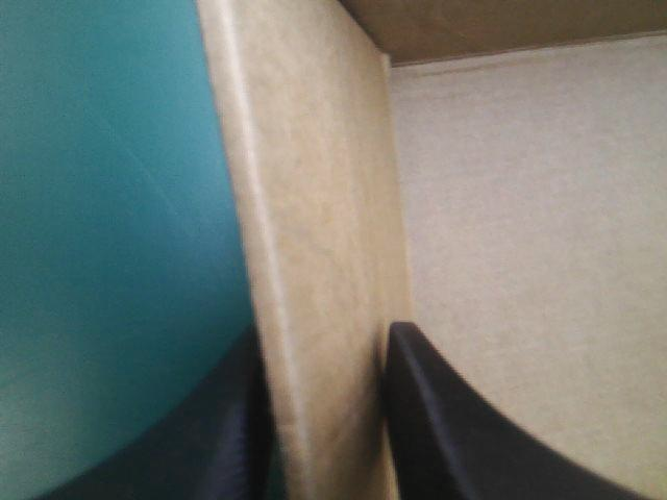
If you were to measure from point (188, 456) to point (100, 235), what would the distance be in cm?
23.0

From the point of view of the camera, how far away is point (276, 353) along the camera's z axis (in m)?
0.083

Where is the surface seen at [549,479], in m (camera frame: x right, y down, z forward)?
(0.026, 0.030, 0.062)

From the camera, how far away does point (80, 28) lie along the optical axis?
0.284 meters

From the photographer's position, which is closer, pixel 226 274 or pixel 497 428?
pixel 497 428

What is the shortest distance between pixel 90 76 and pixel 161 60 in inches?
1.51

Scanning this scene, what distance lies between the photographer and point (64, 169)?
275mm

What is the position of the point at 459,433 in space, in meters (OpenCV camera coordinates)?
(0.018, 0.030, 0.074)

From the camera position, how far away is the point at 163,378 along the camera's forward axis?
26.9 cm

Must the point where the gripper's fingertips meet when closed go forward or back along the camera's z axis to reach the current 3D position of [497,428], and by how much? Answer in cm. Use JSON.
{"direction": "back", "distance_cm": 4.5}

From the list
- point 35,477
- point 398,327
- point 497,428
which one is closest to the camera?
point 497,428

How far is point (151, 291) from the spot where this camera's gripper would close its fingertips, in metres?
0.181

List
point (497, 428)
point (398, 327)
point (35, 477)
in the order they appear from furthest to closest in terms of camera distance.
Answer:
point (35, 477), point (398, 327), point (497, 428)

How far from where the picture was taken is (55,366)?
26.5 centimetres

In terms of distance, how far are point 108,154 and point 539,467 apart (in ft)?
0.877

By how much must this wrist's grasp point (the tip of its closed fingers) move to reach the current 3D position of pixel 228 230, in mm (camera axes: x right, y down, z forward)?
(-57, -28, 162)

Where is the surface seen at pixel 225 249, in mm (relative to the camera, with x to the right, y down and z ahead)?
(-57, 14, 281)

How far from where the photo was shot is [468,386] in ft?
0.289

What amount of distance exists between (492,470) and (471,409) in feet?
0.054

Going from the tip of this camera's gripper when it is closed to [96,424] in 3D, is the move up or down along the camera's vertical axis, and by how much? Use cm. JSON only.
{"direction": "down", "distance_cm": 7.0}

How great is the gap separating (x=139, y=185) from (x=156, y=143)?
25mm

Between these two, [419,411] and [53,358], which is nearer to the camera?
[419,411]

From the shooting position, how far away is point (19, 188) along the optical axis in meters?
0.275

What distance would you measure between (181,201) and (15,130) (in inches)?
3.77

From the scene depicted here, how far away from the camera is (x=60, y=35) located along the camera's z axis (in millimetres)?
283

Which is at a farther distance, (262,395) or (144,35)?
(144,35)

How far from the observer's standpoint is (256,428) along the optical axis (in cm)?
9.3
